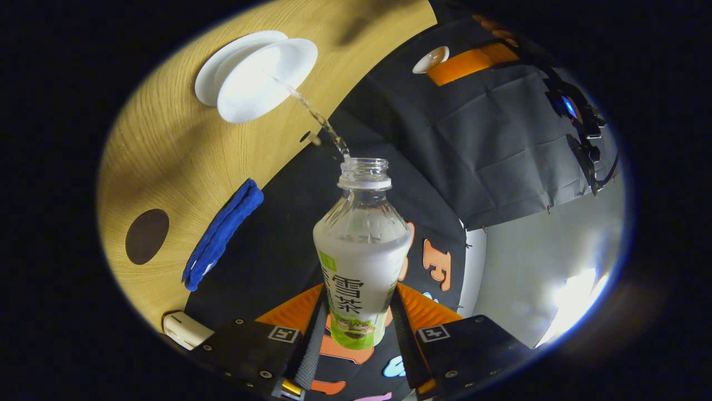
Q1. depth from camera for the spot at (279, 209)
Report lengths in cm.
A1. It's 48 cm away.

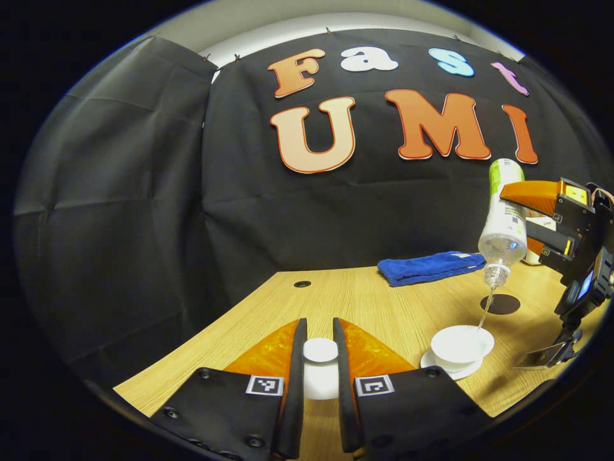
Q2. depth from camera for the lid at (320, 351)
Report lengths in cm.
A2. It's 10 cm away.

